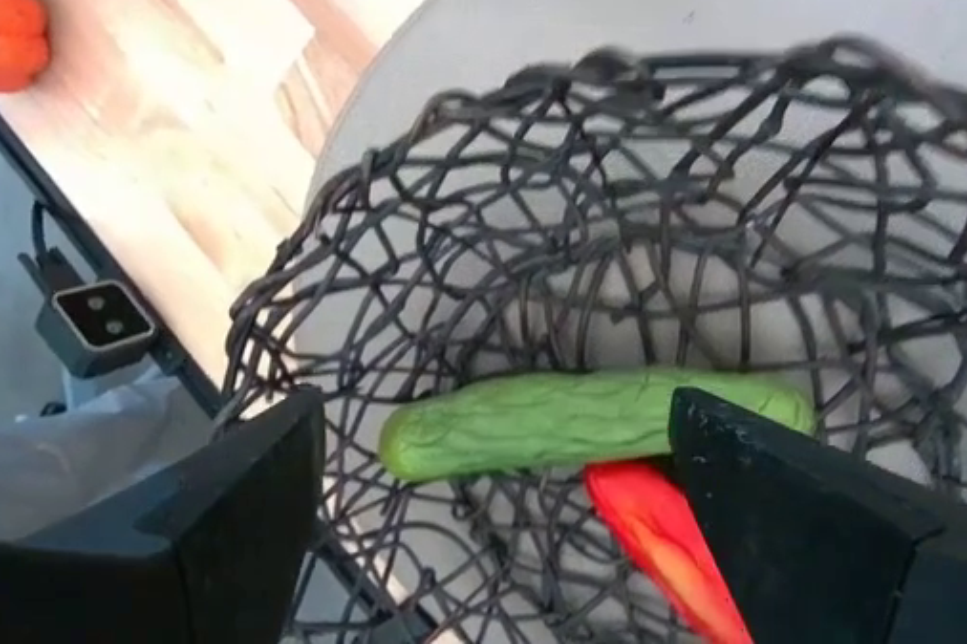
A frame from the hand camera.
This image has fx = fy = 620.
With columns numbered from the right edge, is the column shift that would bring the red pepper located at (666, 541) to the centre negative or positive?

positive

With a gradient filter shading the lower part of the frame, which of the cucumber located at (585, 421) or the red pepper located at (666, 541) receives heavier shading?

the red pepper

